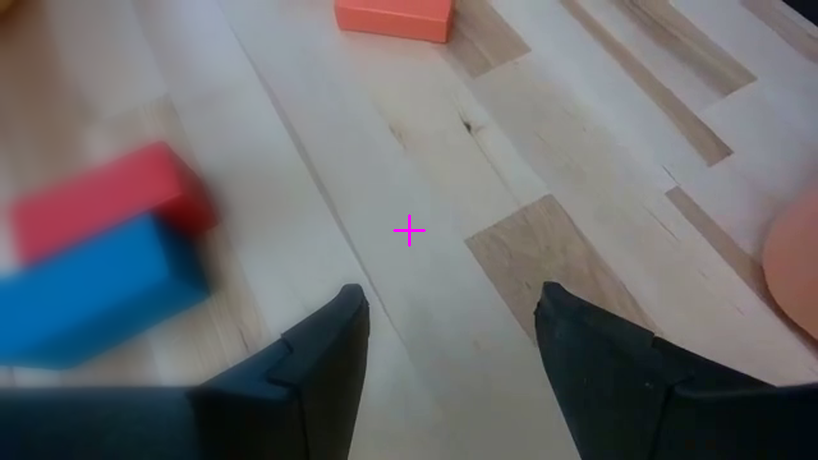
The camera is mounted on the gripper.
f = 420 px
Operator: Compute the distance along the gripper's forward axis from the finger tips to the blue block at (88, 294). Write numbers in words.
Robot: Three centimetres.
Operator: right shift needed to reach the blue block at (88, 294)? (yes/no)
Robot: No.
